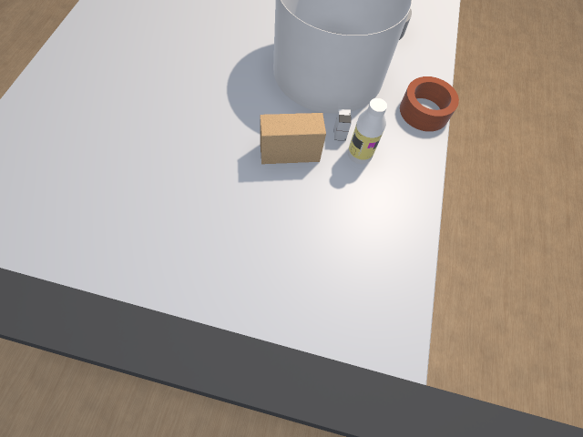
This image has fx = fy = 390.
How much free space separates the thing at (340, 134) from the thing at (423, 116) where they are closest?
About 13.1 cm

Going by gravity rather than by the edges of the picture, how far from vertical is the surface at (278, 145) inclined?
About 0°

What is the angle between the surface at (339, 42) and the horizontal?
About 90°

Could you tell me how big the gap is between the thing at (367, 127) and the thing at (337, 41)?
About 8.1 cm

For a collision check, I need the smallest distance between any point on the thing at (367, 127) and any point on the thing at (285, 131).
About 5.8 cm

